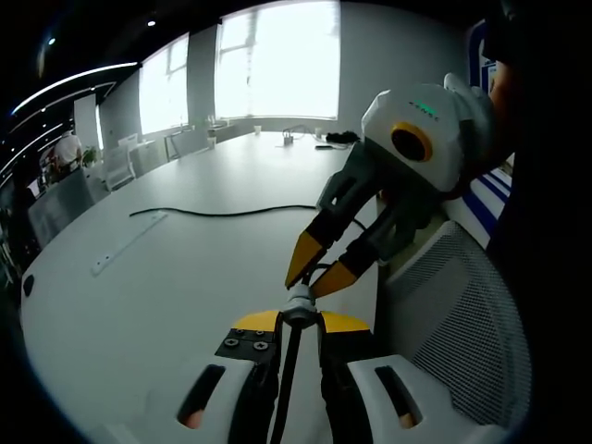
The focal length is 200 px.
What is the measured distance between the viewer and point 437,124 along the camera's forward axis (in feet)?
0.228

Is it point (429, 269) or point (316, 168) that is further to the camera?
point (316, 168)

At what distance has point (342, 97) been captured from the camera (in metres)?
1.949

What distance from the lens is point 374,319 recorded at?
0.834 ft

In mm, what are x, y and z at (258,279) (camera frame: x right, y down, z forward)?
(-70, 95, 320)

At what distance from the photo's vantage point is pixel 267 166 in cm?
84.7

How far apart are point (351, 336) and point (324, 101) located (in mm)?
2596

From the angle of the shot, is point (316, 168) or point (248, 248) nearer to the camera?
point (248, 248)

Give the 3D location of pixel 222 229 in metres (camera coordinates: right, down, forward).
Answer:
(-0.180, 0.013, 0.435)

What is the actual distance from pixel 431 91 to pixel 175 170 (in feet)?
3.567

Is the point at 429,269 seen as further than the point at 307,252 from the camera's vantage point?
Yes

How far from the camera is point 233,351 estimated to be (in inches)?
2.63

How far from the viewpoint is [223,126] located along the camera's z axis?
2.518 metres

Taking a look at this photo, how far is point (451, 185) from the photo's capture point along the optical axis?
0.092 meters

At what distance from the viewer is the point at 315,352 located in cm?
21.5

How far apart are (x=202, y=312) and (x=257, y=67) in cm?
299.6

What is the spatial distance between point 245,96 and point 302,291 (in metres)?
3.054
